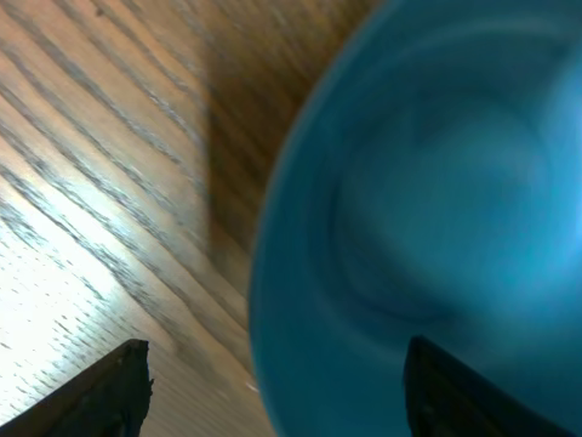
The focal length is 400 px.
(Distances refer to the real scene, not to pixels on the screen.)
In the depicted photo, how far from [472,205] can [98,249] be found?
14.0 cm

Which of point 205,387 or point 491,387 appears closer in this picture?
point 491,387

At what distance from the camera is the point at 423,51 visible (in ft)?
0.437

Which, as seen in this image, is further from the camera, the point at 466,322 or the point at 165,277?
the point at 466,322

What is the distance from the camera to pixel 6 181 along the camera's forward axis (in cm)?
12.3

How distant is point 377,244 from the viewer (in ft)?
0.508

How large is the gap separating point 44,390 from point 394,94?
17.1 centimetres

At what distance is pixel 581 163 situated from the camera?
155 mm

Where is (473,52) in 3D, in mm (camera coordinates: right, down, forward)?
(61, -56, 136)

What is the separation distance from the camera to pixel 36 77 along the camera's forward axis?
0.116 metres

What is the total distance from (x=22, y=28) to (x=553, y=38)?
0.555ft

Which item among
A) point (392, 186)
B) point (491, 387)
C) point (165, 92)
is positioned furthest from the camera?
point (392, 186)

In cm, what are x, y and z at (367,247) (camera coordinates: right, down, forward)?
(3.0, 1.1, 15.4)

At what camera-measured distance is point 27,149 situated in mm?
121

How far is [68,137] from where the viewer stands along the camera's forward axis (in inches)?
4.85

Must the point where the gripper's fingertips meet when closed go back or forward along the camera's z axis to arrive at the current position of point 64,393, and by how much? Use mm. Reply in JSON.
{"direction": "back", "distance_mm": 30}

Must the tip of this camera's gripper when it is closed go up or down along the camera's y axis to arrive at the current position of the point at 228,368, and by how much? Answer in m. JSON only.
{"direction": "down", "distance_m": 0.027}

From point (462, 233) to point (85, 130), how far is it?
0.143 meters

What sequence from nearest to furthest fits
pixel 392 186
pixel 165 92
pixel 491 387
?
1. pixel 491 387
2. pixel 165 92
3. pixel 392 186

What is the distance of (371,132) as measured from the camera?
14.1cm

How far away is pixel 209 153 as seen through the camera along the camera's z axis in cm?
13.4

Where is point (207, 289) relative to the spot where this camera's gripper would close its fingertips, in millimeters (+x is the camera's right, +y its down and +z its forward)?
(-25, -7, 53)

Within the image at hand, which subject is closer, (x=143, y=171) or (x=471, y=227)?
(x=143, y=171)

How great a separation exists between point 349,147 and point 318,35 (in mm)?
39

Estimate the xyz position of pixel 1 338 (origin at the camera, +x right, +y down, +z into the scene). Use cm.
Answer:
(-10.6, 4.4, 13.6)

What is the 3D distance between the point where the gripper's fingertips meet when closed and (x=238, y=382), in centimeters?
7.7

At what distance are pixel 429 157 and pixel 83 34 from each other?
0.124 m
